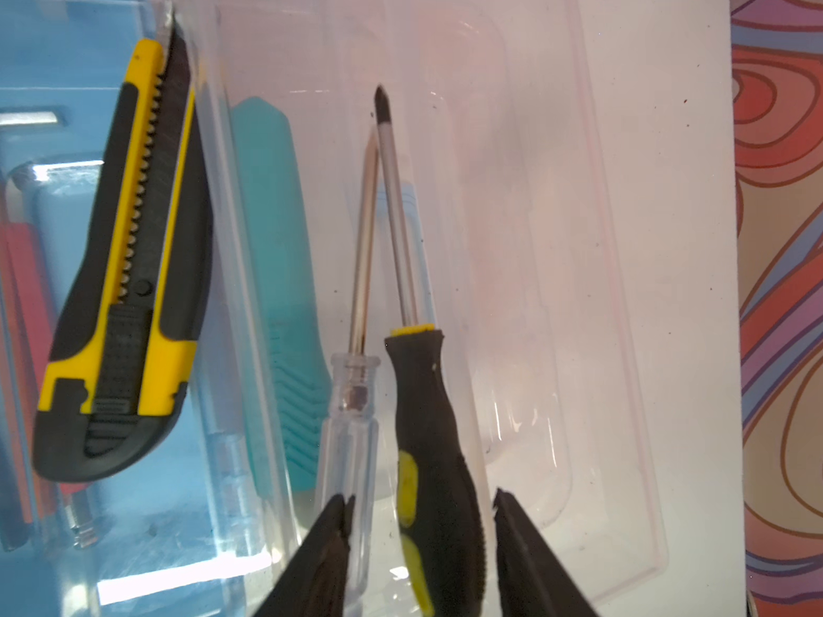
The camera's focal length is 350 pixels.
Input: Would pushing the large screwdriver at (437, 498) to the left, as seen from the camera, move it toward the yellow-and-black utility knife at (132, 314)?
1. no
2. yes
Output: 2. yes
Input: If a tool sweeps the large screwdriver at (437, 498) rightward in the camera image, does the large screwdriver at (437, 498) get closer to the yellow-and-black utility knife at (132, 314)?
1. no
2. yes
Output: 1. no
